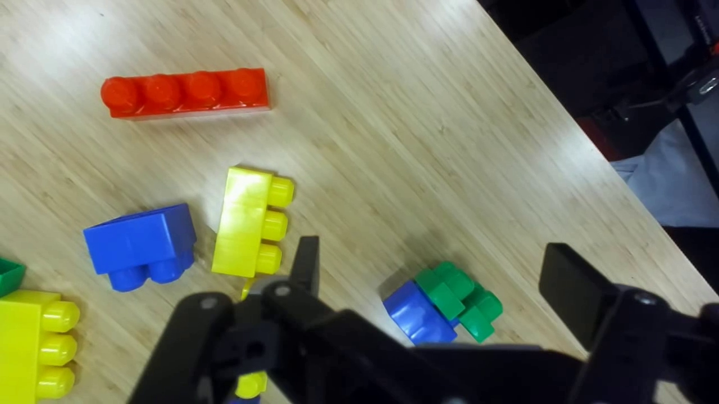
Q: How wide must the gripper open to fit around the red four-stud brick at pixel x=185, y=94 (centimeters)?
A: ~3.4 cm.
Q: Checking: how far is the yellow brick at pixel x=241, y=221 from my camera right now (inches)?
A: ~14.3 in.
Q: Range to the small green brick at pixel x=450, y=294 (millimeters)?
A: ~348 mm.
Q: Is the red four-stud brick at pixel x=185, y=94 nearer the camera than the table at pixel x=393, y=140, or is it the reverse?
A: The red four-stud brick.
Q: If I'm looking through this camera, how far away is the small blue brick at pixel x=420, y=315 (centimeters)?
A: ~36.1 cm.
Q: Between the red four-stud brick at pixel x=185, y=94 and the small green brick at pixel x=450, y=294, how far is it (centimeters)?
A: ~27.6 cm.
